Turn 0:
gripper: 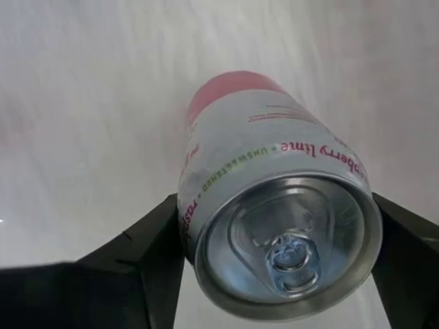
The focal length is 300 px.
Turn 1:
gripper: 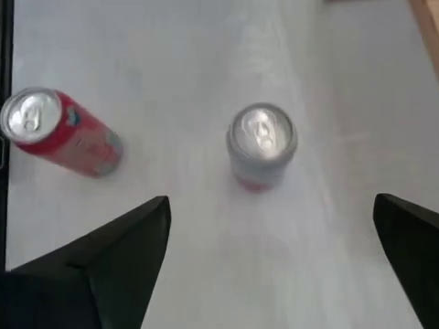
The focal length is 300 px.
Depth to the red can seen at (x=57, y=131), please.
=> 10.9 in
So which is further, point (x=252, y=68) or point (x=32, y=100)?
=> point (x=252, y=68)
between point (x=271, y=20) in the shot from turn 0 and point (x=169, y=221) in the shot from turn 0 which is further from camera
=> point (x=271, y=20) in the shot from turn 0
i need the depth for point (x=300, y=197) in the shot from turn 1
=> 14.1 in
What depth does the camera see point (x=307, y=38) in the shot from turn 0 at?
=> 7.4 in
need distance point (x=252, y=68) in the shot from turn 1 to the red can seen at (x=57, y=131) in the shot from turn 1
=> 10.0 in
